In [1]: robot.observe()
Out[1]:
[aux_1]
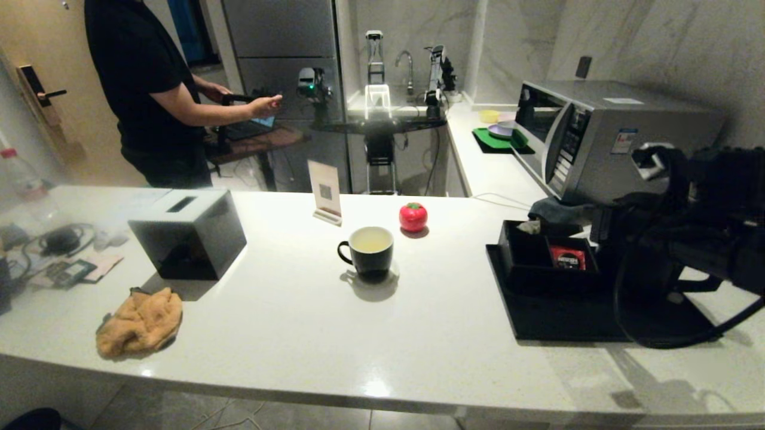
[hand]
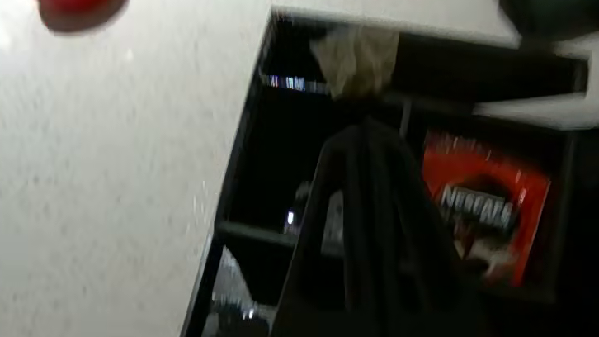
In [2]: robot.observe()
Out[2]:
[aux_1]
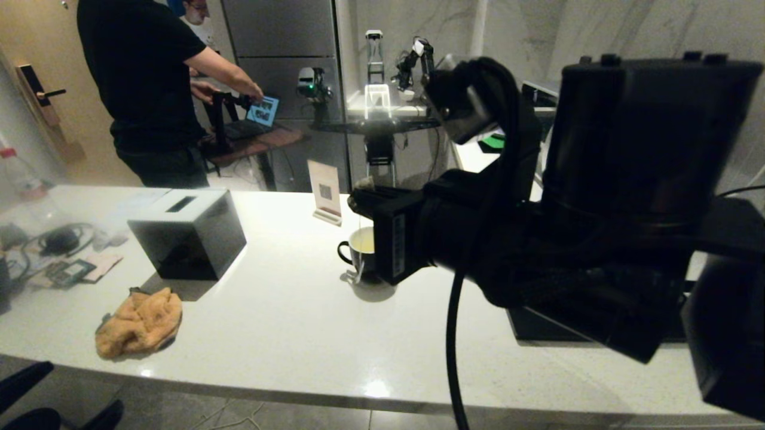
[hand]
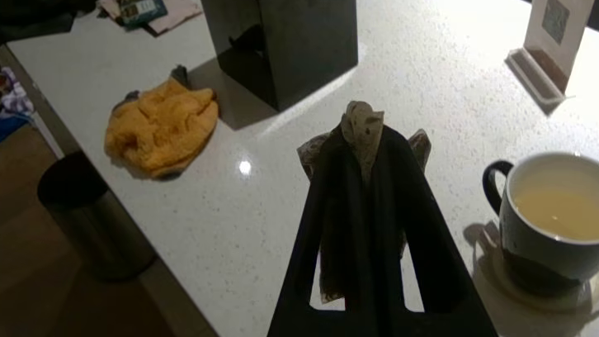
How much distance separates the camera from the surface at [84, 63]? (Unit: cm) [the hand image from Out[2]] 75.7 centimetres.
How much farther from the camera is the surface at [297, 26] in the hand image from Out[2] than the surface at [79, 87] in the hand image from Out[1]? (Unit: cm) 20.4 centimetres.
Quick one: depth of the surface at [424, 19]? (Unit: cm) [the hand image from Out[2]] 74.1 centimetres.
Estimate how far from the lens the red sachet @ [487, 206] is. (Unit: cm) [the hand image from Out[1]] 26.7 centimetres.
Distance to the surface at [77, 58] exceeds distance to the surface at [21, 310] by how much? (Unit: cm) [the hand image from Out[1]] 9.1 centimetres.
